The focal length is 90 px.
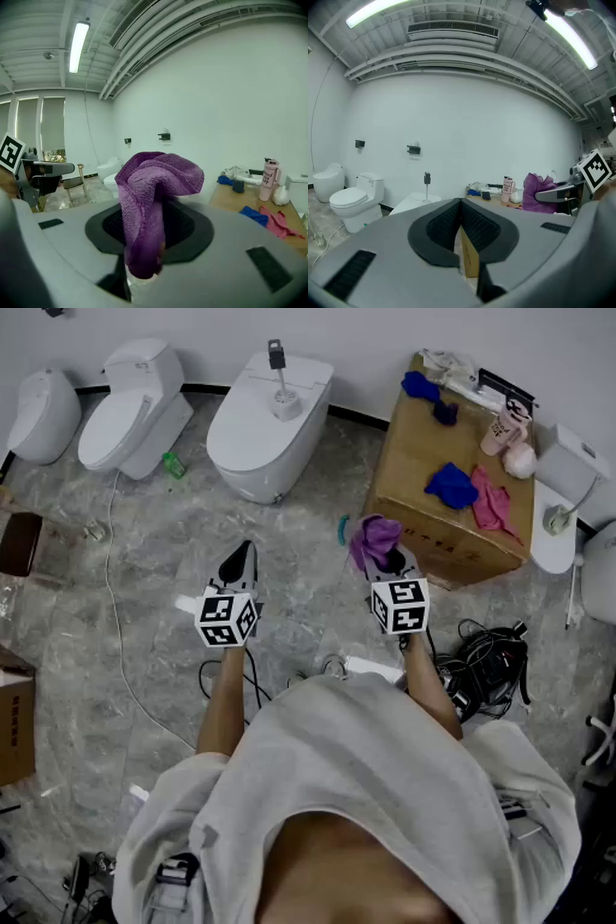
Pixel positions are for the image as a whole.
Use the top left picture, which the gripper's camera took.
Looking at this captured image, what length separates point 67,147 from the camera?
6.434 feet

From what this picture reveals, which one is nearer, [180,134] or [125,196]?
[125,196]

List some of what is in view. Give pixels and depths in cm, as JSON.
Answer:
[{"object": "purple cloth", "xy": [160, 180], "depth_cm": 8.2}]

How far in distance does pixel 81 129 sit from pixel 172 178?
311.8cm

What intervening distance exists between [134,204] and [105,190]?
2.110 meters

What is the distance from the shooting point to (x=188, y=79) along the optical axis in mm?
951

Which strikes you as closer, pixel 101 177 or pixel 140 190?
pixel 140 190

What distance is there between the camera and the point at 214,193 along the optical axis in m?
0.591

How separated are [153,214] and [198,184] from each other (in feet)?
0.203

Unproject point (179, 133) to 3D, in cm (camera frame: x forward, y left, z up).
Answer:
(119.1, -35.5, 28.0)

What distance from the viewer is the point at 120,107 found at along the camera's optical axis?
7.768 ft

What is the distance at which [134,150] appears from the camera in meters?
2.066

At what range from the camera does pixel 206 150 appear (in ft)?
3.180

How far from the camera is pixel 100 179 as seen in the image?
2061mm

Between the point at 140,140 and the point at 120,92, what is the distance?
1.760m

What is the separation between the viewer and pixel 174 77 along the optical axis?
1085 millimetres

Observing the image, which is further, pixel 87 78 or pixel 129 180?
pixel 87 78

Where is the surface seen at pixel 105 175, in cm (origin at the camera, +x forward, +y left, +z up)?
(200.8, 118.1, -53.5)
